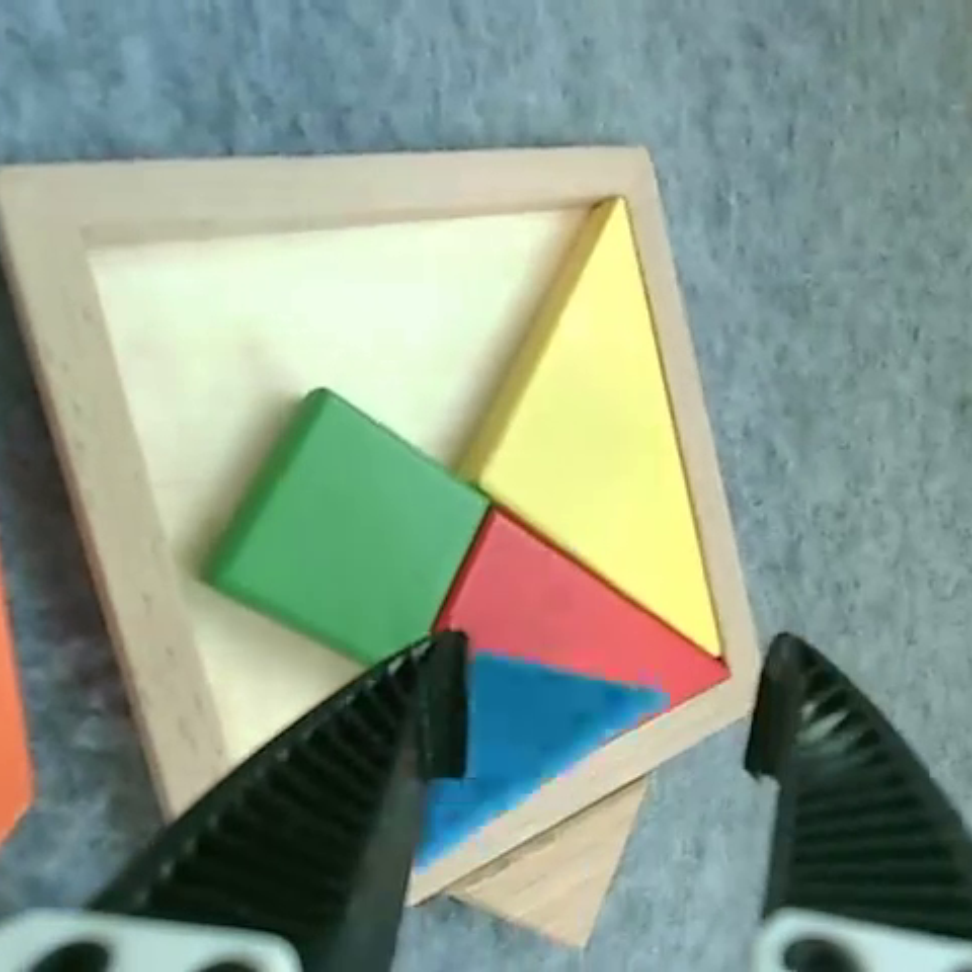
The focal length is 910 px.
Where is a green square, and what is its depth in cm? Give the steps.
Position in the image: (349, 527)
Edge pixels: (253, 478), (448, 586)
Size in the image = sqrt((448 - 253)^2 + (586 - 478)^2) = 223 px
Physical size ≈ 3.6 cm
Distance = focal length * physical size / size in the image = 910 * 3.6 / 223 = 14.7 cm
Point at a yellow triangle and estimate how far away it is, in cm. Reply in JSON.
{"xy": [620, 436], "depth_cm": 17.8}
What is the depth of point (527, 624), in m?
0.162
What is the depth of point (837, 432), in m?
0.234
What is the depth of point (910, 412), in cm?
25.4
